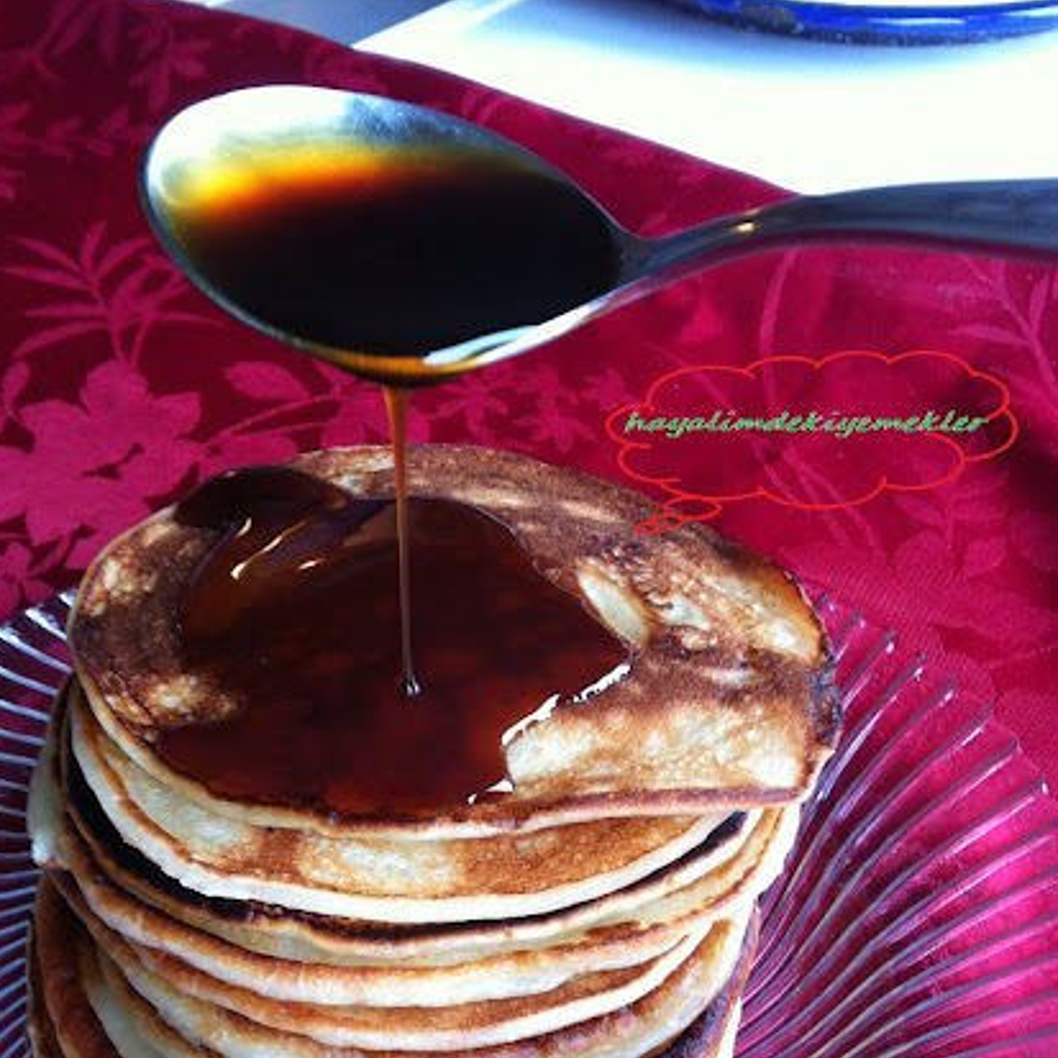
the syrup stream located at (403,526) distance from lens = 33.0 centimeters
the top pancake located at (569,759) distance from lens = 32.7 centimeters
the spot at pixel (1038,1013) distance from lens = 35.2 centimeters
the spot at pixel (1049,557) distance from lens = 44.8 centimeters
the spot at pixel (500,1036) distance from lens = 32.1 centimeters
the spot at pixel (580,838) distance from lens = 32.6 centimeters
